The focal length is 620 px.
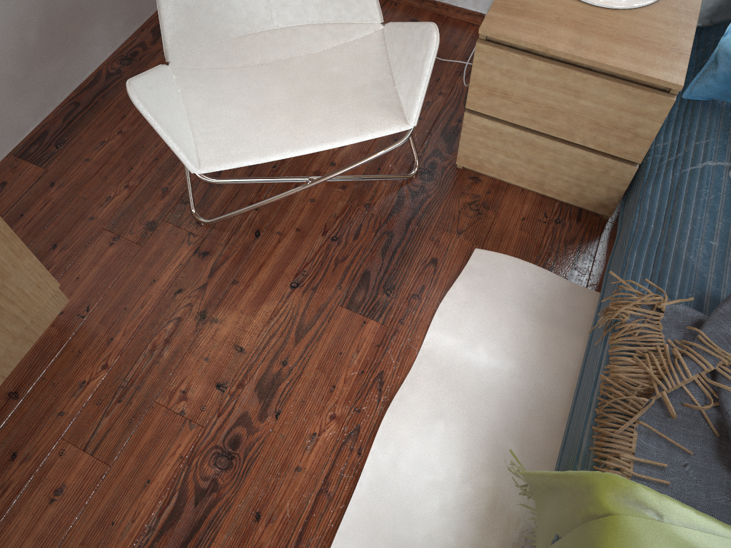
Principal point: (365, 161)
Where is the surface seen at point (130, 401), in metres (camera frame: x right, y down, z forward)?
(-0.52, 0.53, 1.38)

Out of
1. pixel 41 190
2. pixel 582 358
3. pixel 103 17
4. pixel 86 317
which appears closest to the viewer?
pixel 582 358

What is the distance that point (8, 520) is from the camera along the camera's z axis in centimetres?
124

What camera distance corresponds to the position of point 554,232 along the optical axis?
1632 mm

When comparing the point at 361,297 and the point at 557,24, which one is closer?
the point at 557,24

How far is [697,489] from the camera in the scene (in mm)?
987

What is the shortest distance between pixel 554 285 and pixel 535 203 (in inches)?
10.1

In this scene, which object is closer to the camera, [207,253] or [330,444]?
[330,444]

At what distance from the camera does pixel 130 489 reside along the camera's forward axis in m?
1.27

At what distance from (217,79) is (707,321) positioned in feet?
3.95

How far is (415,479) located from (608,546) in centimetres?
45

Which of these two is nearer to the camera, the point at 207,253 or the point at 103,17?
the point at 207,253

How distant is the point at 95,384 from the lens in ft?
4.61

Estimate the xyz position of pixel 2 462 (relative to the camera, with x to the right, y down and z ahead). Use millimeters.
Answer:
(-762, 633, 1307)

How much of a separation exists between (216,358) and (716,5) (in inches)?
62.9

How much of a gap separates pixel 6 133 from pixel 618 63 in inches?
64.5

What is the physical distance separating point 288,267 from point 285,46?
59 cm

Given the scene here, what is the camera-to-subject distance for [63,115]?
1.91 m

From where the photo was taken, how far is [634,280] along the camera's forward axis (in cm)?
130

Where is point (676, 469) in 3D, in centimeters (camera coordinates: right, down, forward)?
(50, 50, 101)

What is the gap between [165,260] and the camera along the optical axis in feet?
5.24

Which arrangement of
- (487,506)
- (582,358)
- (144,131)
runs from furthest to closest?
(144,131) → (582,358) → (487,506)

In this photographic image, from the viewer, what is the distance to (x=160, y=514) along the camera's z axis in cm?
124
